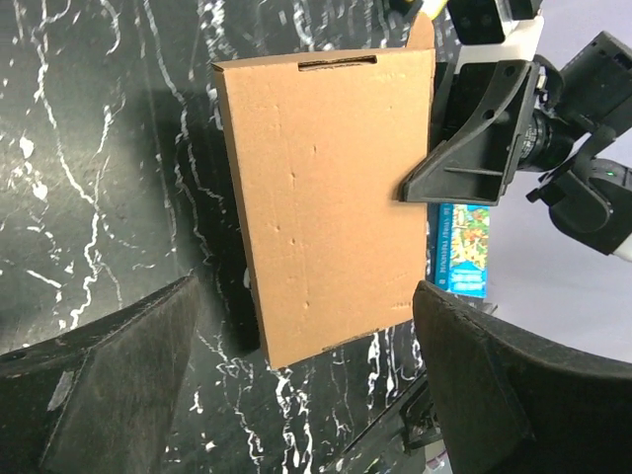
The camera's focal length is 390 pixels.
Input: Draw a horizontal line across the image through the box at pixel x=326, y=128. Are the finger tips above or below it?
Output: The finger tips appear below the box at pixel x=326, y=128 in the image.
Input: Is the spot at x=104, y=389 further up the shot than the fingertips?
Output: No.
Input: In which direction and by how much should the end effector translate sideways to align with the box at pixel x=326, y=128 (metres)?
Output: I need to move sideways to line up with the box at pixel x=326, y=128, and the move is 0.011 m right.
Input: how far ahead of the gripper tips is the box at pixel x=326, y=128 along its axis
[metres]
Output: Ignoring sideways offset, the box at pixel x=326, y=128 is ahead of the fingertips along the gripper's pointing direction by 0.114 m.
